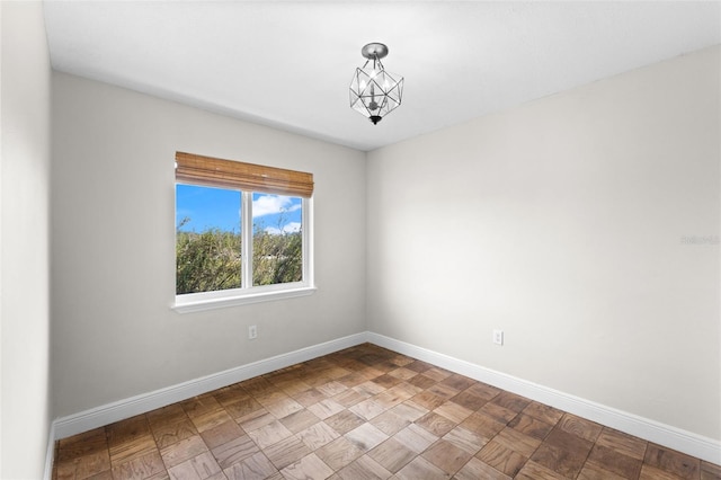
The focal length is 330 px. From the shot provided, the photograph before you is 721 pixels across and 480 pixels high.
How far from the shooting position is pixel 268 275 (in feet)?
10.7

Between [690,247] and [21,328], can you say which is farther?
[690,247]

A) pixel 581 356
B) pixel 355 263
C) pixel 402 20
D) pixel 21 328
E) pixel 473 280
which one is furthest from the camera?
pixel 355 263

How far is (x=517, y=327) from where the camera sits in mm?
2688

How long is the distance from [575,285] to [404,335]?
1725 millimetres

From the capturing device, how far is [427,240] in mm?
3330

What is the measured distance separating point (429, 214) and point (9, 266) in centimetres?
292

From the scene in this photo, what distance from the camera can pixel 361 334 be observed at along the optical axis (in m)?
3.90

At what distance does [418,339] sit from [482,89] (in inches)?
92.7

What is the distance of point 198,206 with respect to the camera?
280 cm

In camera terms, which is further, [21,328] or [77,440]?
[77,440]

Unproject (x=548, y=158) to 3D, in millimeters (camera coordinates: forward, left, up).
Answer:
(2504, -1404, 611)

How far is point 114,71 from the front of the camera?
210 cm

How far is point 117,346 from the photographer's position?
7.51 feet

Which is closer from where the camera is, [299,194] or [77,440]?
[77,440]

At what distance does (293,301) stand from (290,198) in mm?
1034

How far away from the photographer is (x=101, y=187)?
223 centimetres

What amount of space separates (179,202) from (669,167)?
337 cm

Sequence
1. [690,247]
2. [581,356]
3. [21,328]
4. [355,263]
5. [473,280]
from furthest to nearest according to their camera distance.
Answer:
[355,263] → [473,280] → [581,356] → [690,247] → [21,328]

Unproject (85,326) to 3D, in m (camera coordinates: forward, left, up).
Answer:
(2.17, 1.78, -0.56)

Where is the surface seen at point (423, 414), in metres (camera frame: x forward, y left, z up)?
(2.40, -0.45, -1.25)

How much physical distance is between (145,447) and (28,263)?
1408mm

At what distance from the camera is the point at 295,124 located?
10.0 feet
